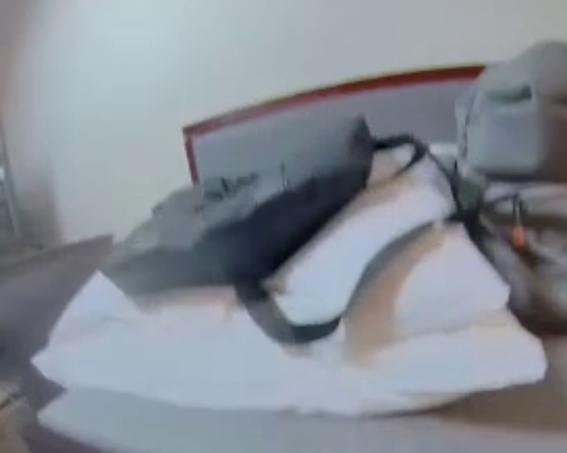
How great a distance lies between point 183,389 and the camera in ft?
1.058

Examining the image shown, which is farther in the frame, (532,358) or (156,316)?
(156,316)

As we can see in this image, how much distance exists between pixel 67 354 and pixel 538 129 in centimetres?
77.1

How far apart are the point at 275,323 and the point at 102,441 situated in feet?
0.791

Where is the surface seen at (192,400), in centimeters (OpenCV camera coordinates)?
(-10.7, 18.7, 30.9)

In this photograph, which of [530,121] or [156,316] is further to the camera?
[156,316]

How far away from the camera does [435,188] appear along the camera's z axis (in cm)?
39.3

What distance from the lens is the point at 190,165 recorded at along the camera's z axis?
2.676 ft

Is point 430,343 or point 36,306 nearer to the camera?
point 430,343

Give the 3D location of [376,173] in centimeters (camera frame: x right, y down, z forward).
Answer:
(12.3, -7.4, 42.2)

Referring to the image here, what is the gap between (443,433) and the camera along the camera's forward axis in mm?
200

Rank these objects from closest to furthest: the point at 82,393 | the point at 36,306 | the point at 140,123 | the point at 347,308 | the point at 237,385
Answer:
1. the point at 347,308
2. the point at 237,385
3. the point at 82,393
4. the point at 36,306
5. the point at 140,123

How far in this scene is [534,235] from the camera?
32.5 centimetres

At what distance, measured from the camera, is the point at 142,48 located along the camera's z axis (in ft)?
2.848

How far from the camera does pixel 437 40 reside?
0.599 meters

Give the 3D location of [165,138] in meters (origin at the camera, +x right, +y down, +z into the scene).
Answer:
(-0.321, -0.250, 0.874)

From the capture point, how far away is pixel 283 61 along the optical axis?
0.721m

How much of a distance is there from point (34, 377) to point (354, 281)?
934mm

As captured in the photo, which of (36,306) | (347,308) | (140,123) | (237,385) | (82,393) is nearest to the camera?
(347,308)

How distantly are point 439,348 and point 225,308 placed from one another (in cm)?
29.2

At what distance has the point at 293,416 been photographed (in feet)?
0.852

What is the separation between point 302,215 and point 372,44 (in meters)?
0.485

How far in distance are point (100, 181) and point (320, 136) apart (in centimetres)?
88.3
